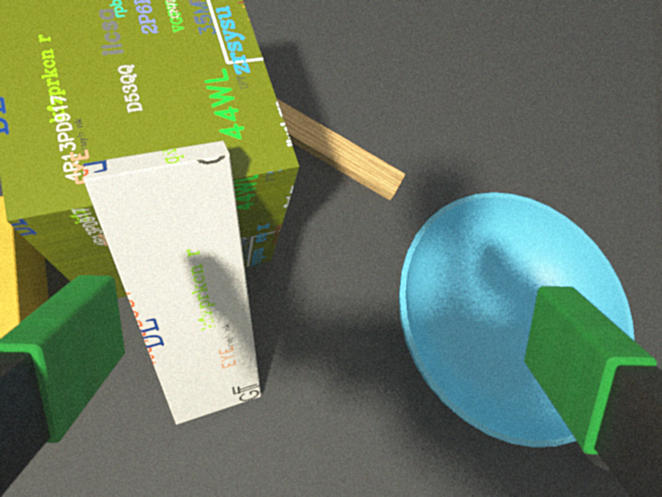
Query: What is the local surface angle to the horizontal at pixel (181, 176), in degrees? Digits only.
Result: 60
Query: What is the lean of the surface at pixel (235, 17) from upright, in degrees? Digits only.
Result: 90
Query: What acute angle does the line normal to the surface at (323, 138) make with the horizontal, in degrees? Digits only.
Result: 90
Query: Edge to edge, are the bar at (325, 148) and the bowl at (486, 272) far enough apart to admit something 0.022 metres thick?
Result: Yep
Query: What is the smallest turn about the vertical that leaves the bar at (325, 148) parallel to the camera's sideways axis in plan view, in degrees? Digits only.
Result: 28
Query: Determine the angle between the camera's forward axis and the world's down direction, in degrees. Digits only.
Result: 24
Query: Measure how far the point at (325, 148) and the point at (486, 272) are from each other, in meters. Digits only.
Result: 0.132
